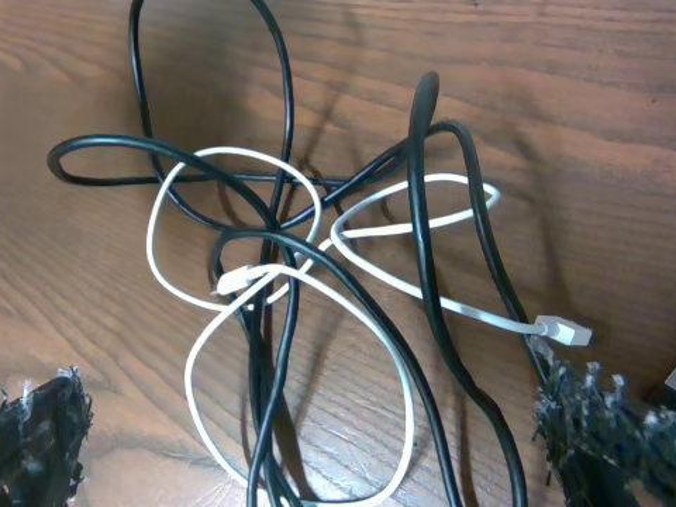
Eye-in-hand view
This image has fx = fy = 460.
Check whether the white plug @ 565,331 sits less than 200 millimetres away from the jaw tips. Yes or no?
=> yes
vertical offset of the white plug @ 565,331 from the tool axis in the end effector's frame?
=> 28 millimetres down
